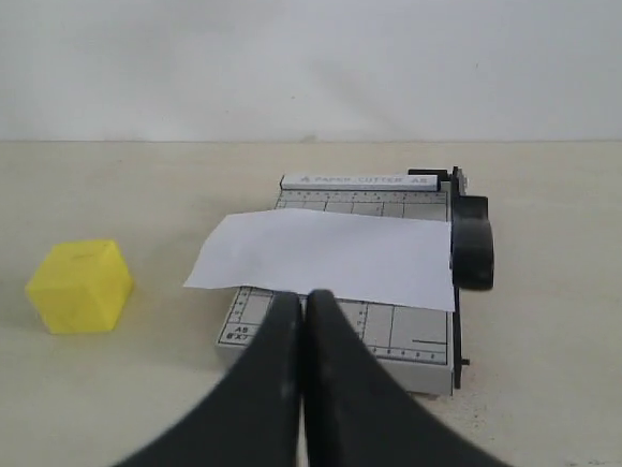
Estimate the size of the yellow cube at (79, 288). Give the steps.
True size ≈ 8.3 cm
Edges: (76, 242), (82, 332)
Apparent size = sqrt((82 - 76)^2 + (332 - 242)^2) = 90 px
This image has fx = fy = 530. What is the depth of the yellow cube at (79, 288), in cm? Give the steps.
Distance = focal length * true size / apparent size = 530 * 8.3 / 90 = 48.9 cm
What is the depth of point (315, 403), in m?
0.09
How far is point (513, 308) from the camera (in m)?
0.44
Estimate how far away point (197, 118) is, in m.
0.74
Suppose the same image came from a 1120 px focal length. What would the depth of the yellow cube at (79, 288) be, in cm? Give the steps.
Distance = focal length * true size / apparent size = 1120 * 8.3 / 90 = 103.3 cm
